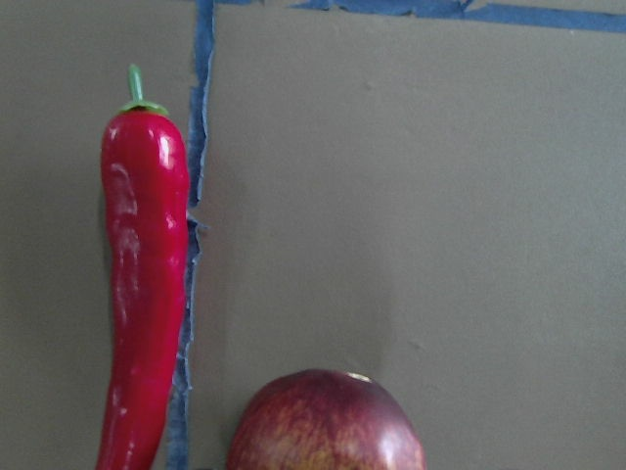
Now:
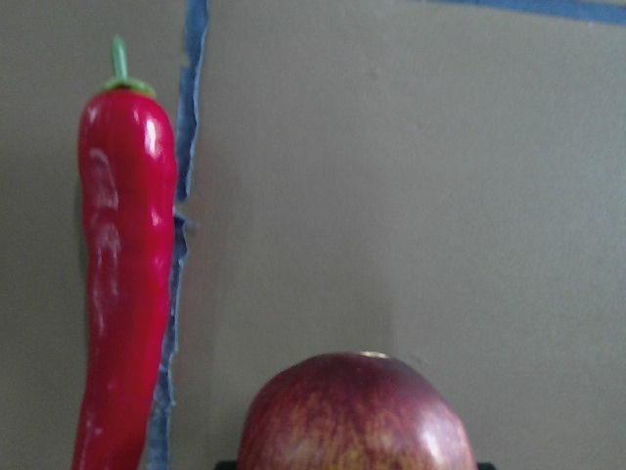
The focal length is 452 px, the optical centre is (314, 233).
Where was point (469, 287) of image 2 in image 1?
[461, 279]
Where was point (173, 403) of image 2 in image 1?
[190, 388]
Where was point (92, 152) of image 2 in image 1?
[113, 166]
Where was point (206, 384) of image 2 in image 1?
[220, 371]
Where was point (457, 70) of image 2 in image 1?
[444, 77]
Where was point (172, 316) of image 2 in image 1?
[188, 309]
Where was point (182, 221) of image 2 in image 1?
[194, 224]
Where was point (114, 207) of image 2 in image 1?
[134, 213]
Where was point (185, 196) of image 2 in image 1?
[197, 201]
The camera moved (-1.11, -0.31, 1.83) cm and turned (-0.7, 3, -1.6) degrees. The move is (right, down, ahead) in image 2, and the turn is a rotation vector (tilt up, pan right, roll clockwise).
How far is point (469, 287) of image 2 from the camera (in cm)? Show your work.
Match in image 1: (461, 279)
Lens distortion: small
Without the rotation = (461, 279) rotated by (0.7, -3, 1.6) degrees = (434, 276)
Parallax in x = 434 − 469 = -35 px
Pixels from centre = 434 − 314 = 120 px
Depth = (focal length × move right − pixels from centre × move ahead) / parallax = (452 × (-1.11) − 120 × 1.83) / (-35) = (-501.72 − 219.6) / (-35) = -721.32 / (-35) = 20.6 cm
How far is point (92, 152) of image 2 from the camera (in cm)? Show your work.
Match in image 1: (113, 166)
Lens distortion: small
Without the rotation = (113, 166) rotated by (0.7, -3, 1.6) degrees = (86, 153)
Parallax in x = 86 − 92 = -6 px, too small to triangulate
Estimated depth ≈ 16.2 cm
